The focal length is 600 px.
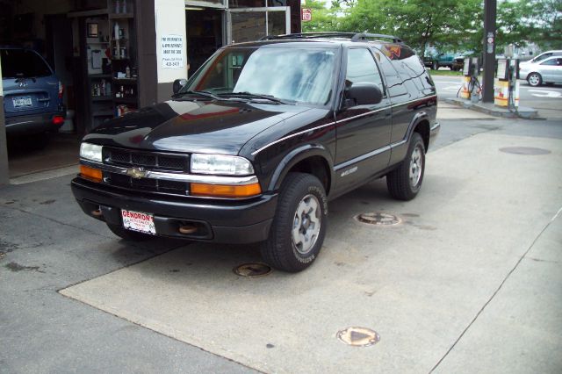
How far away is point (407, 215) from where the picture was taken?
263 inches

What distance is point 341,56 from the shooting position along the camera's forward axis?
5625 mm

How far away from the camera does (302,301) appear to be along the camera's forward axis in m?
4.39

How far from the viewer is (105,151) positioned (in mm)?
4797

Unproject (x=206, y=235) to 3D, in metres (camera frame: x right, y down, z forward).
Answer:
(-0.54, 0.36, 4.38)

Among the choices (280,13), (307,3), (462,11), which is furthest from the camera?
(307,3)

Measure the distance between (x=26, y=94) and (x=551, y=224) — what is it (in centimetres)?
783

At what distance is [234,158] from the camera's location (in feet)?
14.0

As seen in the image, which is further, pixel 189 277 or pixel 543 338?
pixel 189 277

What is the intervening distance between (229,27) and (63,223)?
22.9 feet

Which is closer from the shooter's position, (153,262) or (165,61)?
(153,262)

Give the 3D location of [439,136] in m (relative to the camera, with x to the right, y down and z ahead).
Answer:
(3.28, -1.04, 12.41)

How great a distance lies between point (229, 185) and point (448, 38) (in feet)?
87.4

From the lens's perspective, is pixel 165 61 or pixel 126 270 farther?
pixel 165 61

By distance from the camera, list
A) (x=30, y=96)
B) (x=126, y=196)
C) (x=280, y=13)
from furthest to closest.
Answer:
(x=280, y=13) → (x=30, y=96) → (x=126, y=196)

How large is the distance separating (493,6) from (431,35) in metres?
11.6

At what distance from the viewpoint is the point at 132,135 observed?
4.69m

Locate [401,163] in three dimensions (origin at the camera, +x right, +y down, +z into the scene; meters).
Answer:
(1.39, -0.27, 6.92)

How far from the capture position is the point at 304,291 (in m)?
4.57

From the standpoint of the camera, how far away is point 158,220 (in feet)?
14.5

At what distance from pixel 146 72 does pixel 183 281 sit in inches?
222

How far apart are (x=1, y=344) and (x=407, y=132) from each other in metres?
4.73

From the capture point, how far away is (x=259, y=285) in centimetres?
467
